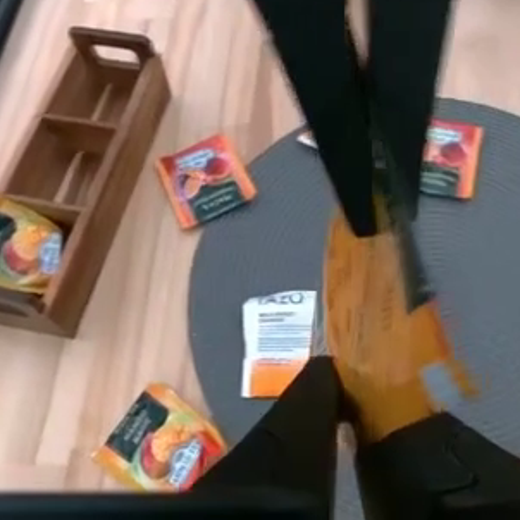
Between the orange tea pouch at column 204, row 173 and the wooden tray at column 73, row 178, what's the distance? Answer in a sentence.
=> The straight-line distance between the orange tea pouch at column 204, row 173 and the wooden tray at column 73, row 178 is 11.0 centimetres.
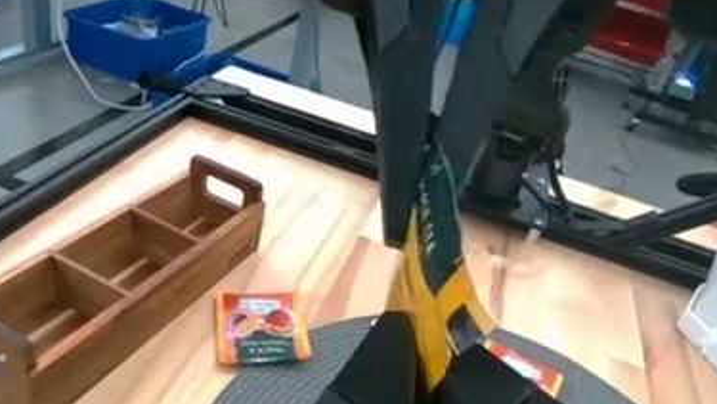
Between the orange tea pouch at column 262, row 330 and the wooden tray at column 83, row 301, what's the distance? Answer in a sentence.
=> The straight-line distance between the orange tea pouch at column 262, row 330 and the wooden tray at column 83, row 301 is 12.5 centimetres.
